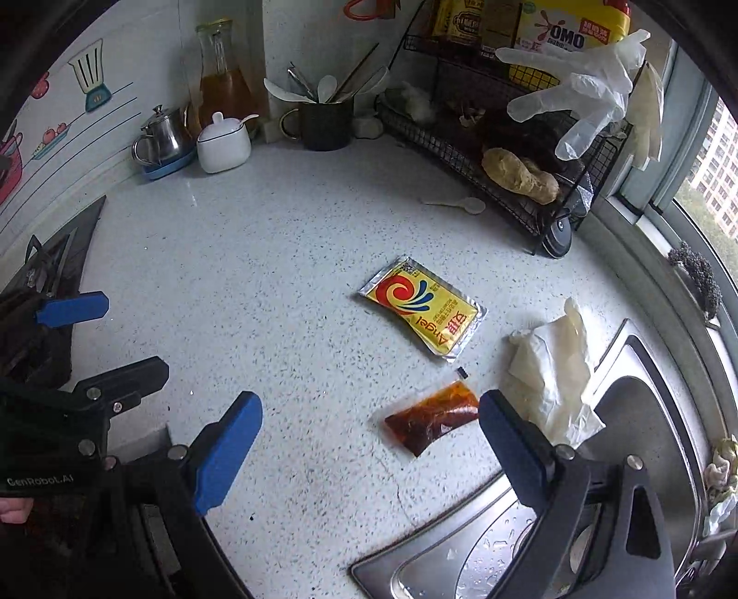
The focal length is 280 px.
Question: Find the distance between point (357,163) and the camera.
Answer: 0.365 meters.

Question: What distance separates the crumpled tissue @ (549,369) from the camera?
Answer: 0.172 meters.

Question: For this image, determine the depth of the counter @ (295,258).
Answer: 0.258 meters.

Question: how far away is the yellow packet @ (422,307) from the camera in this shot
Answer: 0.227 meters.

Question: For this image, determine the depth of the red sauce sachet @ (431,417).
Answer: 0.179 meters.

